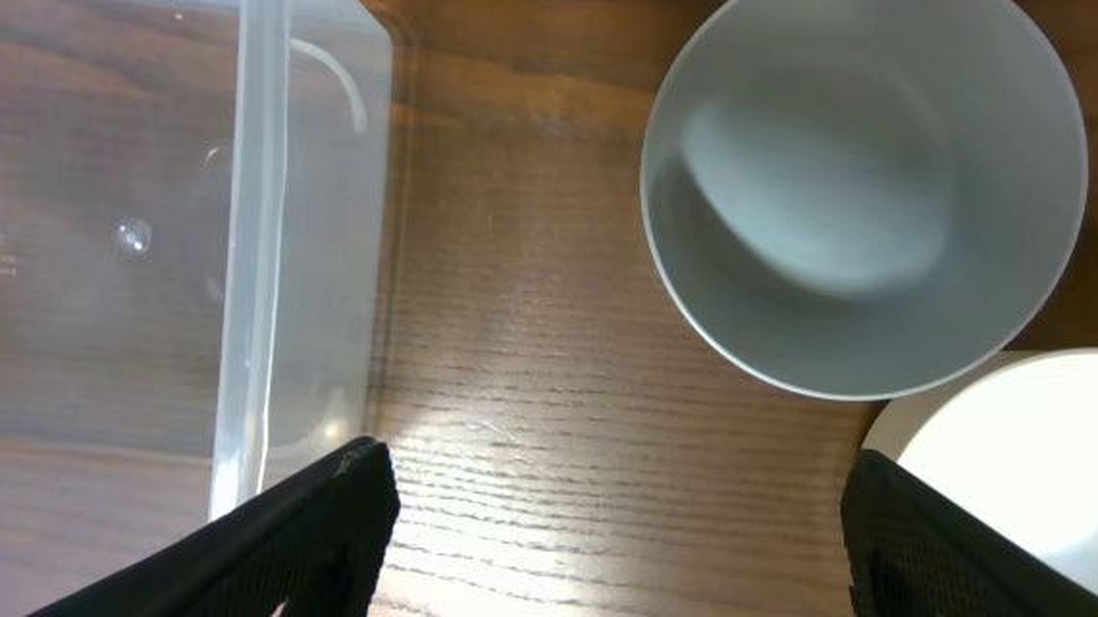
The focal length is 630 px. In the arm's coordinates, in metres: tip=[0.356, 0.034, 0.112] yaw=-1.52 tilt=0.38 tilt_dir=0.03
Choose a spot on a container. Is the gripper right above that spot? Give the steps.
Container: pixel (195, 51)
Going straight down, the gripper lands at: (610, 350)
Offset right in the picture: about -0.142 m
Offset up in the picture: about 0.103 m
Picture right, in the arm's axes = (cos(yaw), sin(yaw)) = (cos(-1.52), sin(-1.52)) = (0.051, -0.999)
Picture up, in the arm's axes = (-sin(yaw), cos(yaw)) = (0.999, 0.051)
Move = offset right * picture right + offset up * picture up = -0.142 * (0.051, -0.999) + 0.103 * (0.999, 0.051) = (0.096, 0.147) m
New position = tip + move = (0.356, 0.034) + (0.096, 0.147) = (0.452, 0.181) m
Distance to move = sqrt(0.096^2 + 0.147^2) = 0.176 m
Lined up (within 0.02 m)? 0.176 >= 0.02, so no
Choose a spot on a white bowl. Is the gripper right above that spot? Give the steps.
White bowl: pixel (867, 145)
Going straight down, the gripper lands at: (610, 350)
Offset right in the picture: about 0.088 m
Offset up in the picture: about 0.071 m
Picture right, in the arm's axes = (cos(yaw), sin(yaw)) = (cos(-1.52), sin(-1.52)) = (0.051, -0.999)
Picture up, in the arm's axes = (-sin(yaw), cos(yaw)) = (0.999, 0.051)
Move = offset right * picture right + offset up * picture up = 0.088 * (0.051, -0.999) + 0.071 * (0.999, 0.051) = (0.075, -0.084) m
New position = tip + move = (0.356, 0.034) + (0.075, -0.084) = (0.431, -0.050) m
Distance to move = sqrt(0.075^2 + (-0.084)^2) = 0.113 m
Lined up (within 0.02 m)? 0.113 >= 0.02, so no
